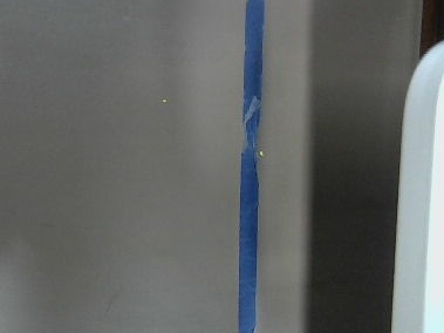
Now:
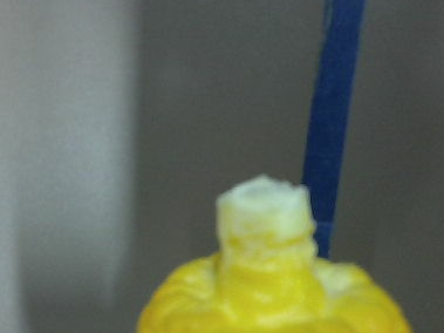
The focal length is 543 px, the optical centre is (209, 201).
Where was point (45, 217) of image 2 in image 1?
out of view
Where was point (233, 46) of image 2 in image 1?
out of view
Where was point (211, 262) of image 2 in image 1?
out of view
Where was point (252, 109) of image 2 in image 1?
out of view
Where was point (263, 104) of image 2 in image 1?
out of view
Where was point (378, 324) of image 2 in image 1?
out of view
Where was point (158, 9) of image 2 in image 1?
out of view
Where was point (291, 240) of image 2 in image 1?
out of view
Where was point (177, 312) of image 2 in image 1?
out of view
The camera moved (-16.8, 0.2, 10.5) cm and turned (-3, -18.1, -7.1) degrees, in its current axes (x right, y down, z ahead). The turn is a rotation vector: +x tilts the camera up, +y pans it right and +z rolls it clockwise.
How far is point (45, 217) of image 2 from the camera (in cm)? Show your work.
Same point in image 1: out of view, so can't triangulate
Estimated depth: about 15.1 cm
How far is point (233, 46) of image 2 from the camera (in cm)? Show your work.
Same point in image 1: out of view, so can't triangulate
Estimated depth: about 14.3 cm
